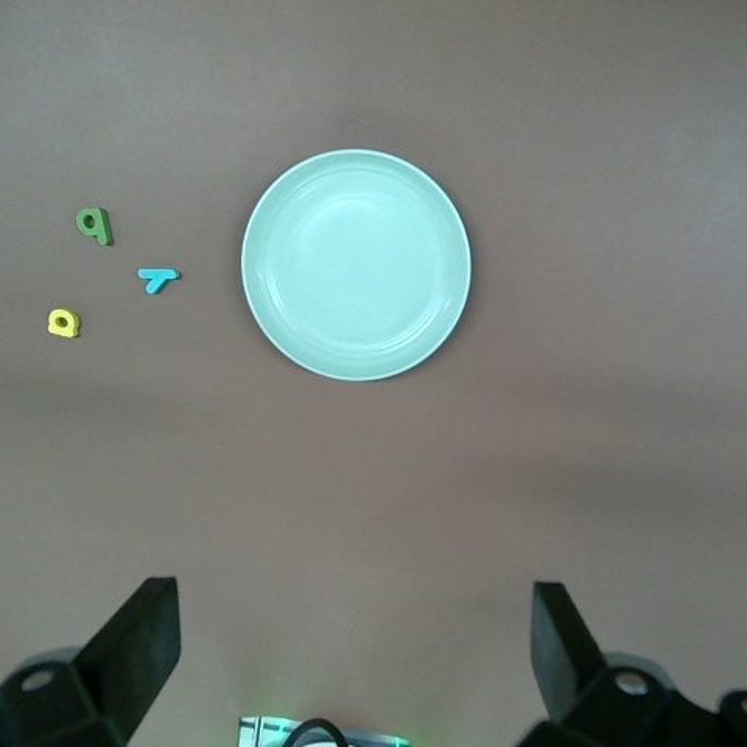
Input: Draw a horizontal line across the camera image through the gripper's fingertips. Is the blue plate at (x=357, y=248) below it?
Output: no
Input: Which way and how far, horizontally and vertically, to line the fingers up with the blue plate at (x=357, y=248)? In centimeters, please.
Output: left 2.4 centimetres, then up 12.9 centimetres
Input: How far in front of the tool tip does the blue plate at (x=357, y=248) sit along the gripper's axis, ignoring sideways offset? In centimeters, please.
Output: approx. 39.1 centimetres
